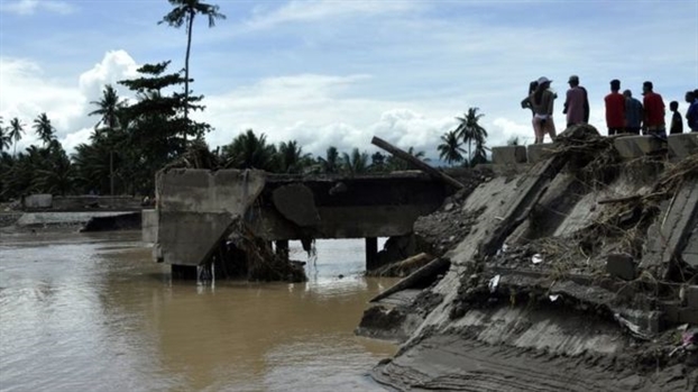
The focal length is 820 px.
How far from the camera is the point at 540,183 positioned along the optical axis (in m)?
11.5

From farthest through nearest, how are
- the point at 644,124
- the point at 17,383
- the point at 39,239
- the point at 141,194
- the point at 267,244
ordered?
the point at 141,194, the point at 39,239, the point at 267,244, the point at 644,124, the point at 17,383

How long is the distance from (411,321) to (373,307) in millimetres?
1107

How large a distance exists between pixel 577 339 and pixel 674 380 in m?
1.24

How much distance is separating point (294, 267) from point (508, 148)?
8.34m

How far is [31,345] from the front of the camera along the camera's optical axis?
12141 mm

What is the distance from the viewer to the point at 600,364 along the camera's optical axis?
764 centimetres

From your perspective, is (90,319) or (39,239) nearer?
(90,319)

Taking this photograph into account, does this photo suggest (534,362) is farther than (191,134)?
No

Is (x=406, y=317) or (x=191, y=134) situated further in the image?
(x=191, y=134)

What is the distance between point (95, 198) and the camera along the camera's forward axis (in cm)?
5819

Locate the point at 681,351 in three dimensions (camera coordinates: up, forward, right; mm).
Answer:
(-1355, 7203, 2912)

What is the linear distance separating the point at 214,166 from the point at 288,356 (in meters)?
10.2

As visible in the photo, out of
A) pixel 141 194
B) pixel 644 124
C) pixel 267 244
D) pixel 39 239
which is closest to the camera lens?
pixel 644 124

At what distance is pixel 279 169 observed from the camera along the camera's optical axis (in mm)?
58469

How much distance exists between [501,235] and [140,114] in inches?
1476

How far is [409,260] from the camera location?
19.4 meters

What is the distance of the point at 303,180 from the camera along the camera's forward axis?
21.2 metres

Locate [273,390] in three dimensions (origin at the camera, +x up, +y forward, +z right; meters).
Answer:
(-2.15, 9.13, -0.84)

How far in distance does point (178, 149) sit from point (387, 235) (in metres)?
26.9

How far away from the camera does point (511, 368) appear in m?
8.28

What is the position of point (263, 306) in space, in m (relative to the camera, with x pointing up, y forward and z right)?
(-2.10, 15.69, -1.64)

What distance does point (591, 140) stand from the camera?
36.7ft
